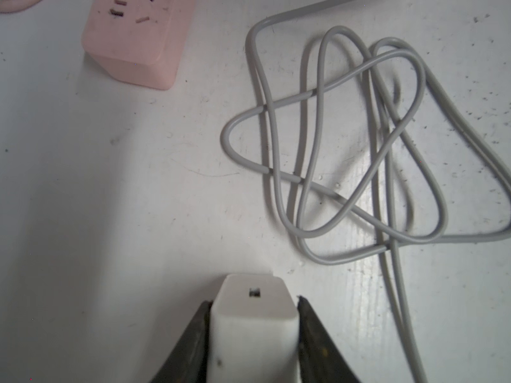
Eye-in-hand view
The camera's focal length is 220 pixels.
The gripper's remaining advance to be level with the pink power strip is 0.075 m.
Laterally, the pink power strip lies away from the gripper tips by 0.063 m to the left.
